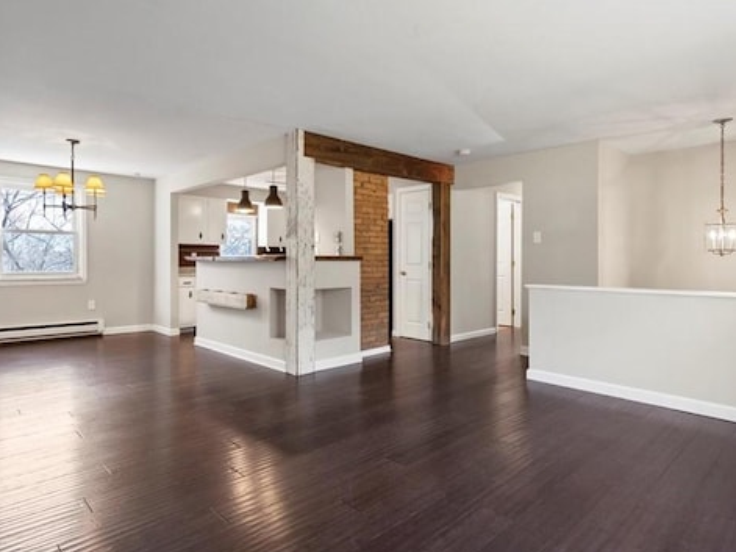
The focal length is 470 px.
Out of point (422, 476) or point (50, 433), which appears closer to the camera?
point (422, 476)

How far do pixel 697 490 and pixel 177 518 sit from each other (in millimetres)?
2577

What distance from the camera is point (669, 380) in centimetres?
388

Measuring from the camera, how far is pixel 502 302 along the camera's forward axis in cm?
834

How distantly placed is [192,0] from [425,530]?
2695mm

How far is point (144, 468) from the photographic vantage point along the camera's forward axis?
264 centimetres

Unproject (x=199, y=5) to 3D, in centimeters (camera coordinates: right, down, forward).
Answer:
(-85, -136, 227)

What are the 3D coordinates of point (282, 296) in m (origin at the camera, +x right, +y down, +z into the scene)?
(-0.96, 0.22, 5.19)

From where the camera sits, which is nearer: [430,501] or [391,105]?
[430,501]

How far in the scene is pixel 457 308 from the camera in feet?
22.1

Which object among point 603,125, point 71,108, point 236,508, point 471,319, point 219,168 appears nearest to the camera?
point 236,508

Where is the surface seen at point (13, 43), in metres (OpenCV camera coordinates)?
(-2.11, -1.39, 2.65)

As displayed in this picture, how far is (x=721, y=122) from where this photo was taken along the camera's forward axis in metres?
4.51

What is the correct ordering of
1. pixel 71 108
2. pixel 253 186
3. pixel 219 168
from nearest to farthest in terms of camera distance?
pixel 71 108 → pixel 219 168 → pixel 253 186

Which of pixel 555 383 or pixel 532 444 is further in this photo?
pixel 555 383

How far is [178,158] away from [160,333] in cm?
290

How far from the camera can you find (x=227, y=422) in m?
3.39

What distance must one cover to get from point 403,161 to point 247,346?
9.59 feet

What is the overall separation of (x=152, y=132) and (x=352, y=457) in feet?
12.3

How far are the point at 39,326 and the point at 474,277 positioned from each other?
20.4ft

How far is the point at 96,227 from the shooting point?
690 centimetres

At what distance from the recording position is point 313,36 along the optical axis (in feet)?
8.65

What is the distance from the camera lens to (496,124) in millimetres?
4490
